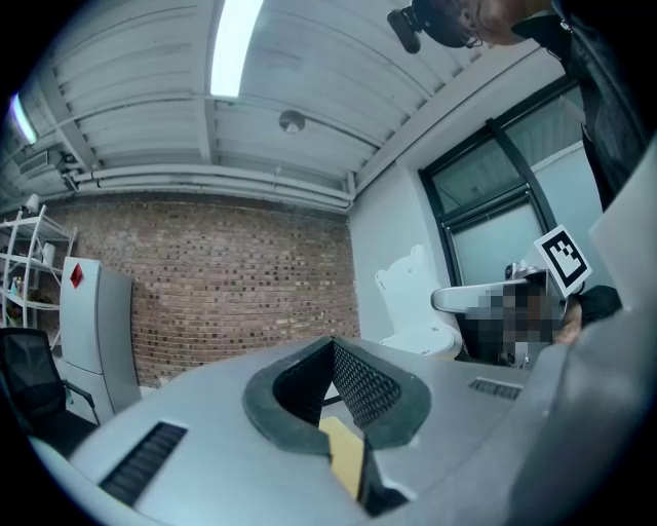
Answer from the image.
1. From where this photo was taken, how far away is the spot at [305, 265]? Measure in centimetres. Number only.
178.6
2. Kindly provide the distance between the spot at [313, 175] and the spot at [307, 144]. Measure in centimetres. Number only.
47.8
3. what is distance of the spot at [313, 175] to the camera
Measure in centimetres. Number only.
186.9
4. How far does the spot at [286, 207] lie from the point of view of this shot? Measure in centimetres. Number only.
186.2
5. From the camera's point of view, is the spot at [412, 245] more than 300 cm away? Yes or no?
no
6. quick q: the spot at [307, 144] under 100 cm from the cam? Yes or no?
no
